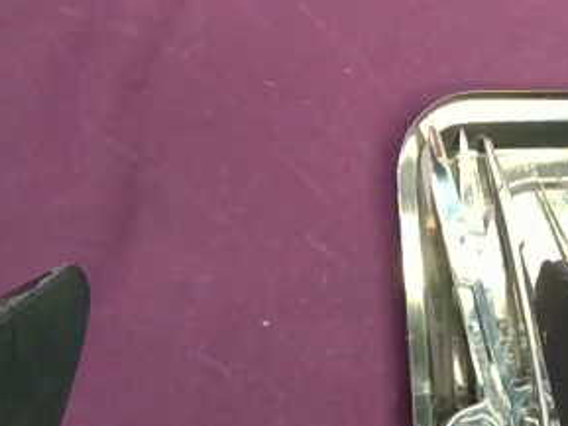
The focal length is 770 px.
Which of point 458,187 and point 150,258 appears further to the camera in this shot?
point 458,187

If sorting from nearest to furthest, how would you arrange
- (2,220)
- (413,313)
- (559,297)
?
(559,297) < (2,220) < (413,313)

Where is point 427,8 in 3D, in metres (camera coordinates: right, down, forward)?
(0.058, -0.082, 0.299)

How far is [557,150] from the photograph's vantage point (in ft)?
1.001

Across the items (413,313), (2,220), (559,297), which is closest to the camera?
(559,297)

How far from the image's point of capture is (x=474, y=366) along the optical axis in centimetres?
29.1

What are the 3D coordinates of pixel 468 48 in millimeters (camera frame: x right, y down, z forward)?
(75, -67, 302)

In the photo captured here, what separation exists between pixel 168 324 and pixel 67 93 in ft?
0.288

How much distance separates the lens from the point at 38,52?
0.270m

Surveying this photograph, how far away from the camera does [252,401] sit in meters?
0.277

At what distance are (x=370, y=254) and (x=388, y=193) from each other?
0.079 ft

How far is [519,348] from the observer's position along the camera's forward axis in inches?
11.62

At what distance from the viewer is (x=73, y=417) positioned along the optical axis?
0.266 m

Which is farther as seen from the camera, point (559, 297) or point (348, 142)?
point (348, 142)

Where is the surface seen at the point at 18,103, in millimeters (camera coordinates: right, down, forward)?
(-90, -38, 268)

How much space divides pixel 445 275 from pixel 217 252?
8.7 centimetres

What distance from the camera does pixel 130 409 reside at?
26.9 cm

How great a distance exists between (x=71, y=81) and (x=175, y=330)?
9.4cm

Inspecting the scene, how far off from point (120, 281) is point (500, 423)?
5.88 inches

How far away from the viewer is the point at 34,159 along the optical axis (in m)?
0.268

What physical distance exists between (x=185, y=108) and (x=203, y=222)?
0.136 feet

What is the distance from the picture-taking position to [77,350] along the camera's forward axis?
148 mm

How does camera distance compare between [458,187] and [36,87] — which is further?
[458,187]
